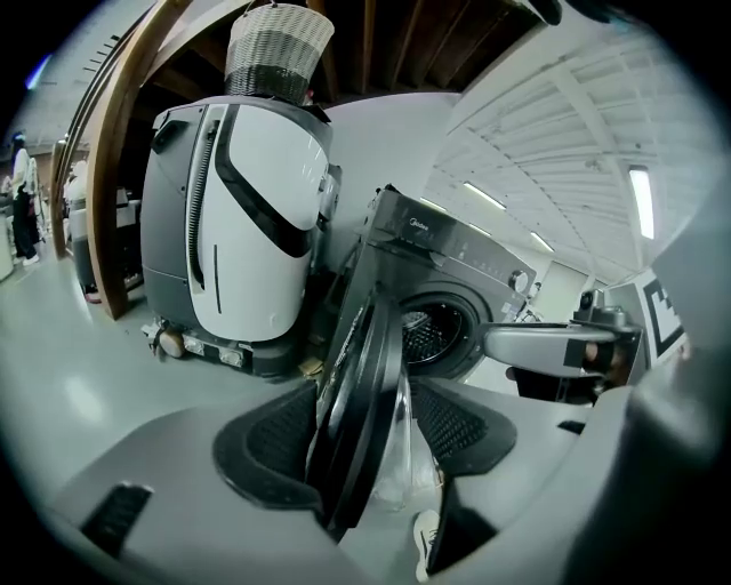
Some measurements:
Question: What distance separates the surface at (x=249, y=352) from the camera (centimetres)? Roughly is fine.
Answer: Roughly 64 centimetres

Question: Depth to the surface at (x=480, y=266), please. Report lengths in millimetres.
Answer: Roughly 421 millimetres

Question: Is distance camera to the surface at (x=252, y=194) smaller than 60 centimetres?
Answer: Yes

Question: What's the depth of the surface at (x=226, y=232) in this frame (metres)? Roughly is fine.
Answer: Roughly 0.41 metres

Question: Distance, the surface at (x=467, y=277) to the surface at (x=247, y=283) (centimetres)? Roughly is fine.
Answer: Roughly 66 centimetres

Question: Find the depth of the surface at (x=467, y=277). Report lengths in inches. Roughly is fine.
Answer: Roughly 17 inches

